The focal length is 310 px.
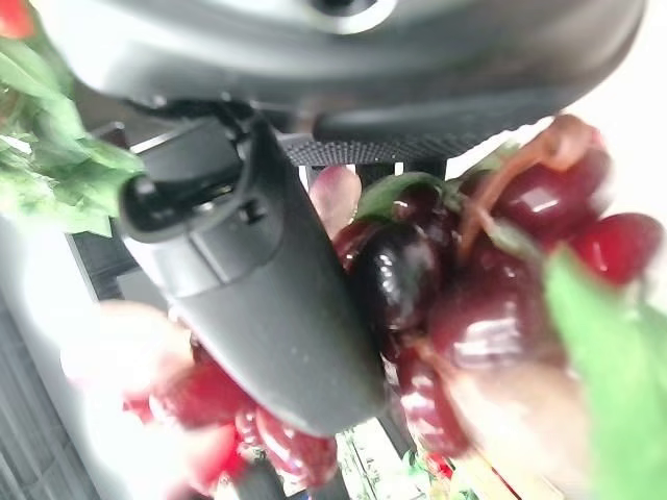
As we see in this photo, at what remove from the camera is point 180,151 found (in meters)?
0.05

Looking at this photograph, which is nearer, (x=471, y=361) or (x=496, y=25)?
(x=496, y=25)

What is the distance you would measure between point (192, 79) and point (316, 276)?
0.04 metres

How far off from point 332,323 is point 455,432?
0.148 feet

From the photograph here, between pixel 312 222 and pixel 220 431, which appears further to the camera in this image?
pixel 220 431

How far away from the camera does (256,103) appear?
50mm

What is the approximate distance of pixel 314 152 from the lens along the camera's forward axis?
7.3cm

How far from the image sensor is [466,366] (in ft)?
0.24

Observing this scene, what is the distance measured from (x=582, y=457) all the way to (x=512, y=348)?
2.6cm

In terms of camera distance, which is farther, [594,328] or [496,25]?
[594,328]

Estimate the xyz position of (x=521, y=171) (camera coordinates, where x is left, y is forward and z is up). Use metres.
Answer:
(-0.048, 0.079, 0.022)

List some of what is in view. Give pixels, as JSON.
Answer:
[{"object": "glossy berries", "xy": [460, 301]}]

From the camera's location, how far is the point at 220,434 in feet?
0.31

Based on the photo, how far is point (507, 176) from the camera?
80 mm

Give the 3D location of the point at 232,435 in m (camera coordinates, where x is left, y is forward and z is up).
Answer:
(0.031, 0.098, -0.055)

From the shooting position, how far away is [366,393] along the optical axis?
81 mm

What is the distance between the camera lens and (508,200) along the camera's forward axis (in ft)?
0.26
